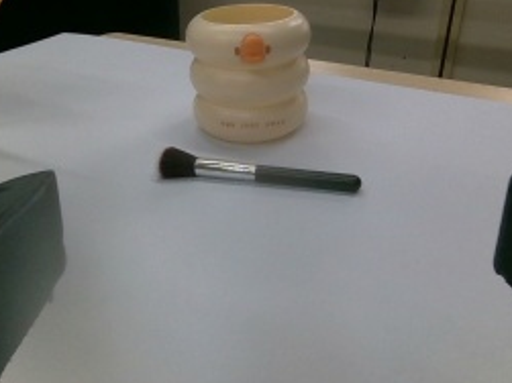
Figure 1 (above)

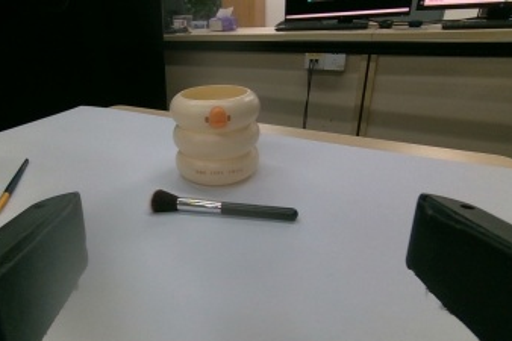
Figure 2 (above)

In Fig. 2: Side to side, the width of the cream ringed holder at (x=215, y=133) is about ninety-seven millimetres.
